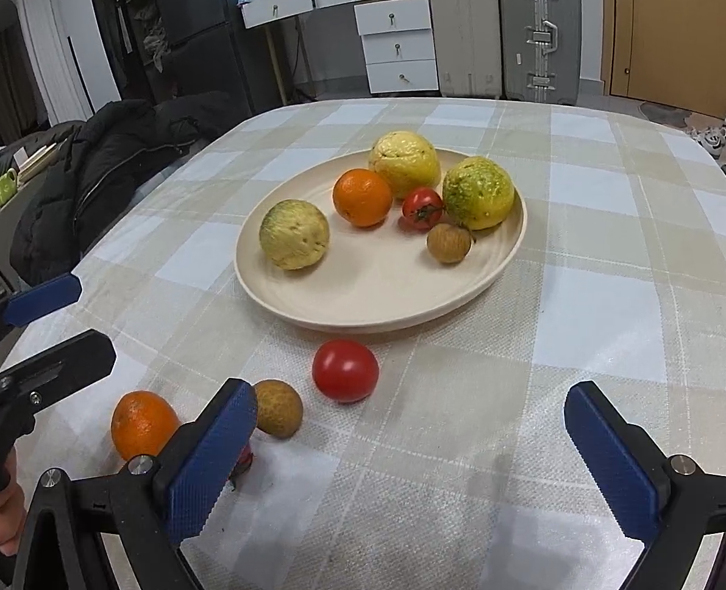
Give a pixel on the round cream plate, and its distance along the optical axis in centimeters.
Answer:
[271, 287], 23.9 centimeters

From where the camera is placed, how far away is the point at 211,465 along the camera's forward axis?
8.2cm

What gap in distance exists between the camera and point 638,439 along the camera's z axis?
2.60 inches

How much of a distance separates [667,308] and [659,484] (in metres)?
0.171

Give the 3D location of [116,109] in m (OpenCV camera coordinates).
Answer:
(-0.565, -0.395, 0.620)

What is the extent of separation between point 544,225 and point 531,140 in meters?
0.154

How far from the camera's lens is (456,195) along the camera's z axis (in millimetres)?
220

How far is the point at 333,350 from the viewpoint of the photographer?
0.168m

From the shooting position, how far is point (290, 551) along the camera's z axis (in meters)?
0.131

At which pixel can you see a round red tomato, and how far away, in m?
(345, 369), 0.163 m

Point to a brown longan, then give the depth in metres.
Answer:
[280,407], 0.158 metres

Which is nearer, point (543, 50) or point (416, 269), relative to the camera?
point (416, 269)

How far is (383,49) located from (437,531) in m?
1.809

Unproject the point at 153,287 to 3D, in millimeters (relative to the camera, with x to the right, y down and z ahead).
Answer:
(-178, -4, 281)

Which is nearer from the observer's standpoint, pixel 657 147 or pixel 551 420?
pixel 551 420

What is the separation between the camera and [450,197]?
0.225 meters

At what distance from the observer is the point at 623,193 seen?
9.84 inches

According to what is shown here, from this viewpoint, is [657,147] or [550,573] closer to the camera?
[550,573]

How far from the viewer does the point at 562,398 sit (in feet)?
0.502

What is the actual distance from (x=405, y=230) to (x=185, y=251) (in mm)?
198
